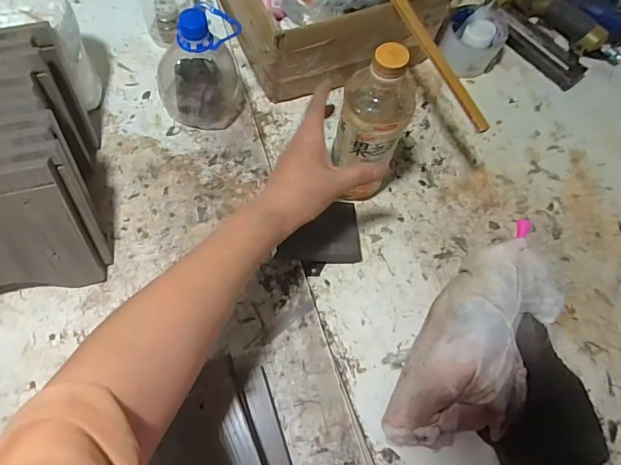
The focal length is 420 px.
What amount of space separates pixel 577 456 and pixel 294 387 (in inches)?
9.41

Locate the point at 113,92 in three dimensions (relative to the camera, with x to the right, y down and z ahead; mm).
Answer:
(-268, -189, 551)

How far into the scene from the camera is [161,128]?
539 millimetres

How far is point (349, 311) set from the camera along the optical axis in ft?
1.616

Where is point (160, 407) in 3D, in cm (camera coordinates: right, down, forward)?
(-8.7, 10.1, 23.5)

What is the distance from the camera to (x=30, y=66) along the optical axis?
1.299 feet

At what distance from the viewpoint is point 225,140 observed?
0.543 m

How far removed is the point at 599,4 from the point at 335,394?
711 millimetres

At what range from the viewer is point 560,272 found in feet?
1.764

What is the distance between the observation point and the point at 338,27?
50.7 centimetres

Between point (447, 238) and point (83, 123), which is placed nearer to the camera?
point (83, 123)

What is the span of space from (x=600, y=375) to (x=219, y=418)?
411mm

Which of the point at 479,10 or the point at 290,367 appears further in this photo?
the point at 479,10

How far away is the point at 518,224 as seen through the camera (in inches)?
21.83

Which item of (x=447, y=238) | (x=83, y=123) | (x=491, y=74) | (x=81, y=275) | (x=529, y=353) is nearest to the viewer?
(x=529, y=353)

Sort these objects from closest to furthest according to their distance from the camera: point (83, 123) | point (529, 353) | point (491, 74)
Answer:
point (529, 353) < point (83, 123) < point (491, 74)

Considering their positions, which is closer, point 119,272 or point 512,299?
point 512,299

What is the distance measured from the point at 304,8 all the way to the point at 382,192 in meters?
0.255

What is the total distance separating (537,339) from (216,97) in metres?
0.424

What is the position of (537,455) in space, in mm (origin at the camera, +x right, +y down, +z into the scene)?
(174, 173, 342)

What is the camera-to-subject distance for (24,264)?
407mm

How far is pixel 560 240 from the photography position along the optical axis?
1.832 feet

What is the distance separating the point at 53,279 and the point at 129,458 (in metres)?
0.305
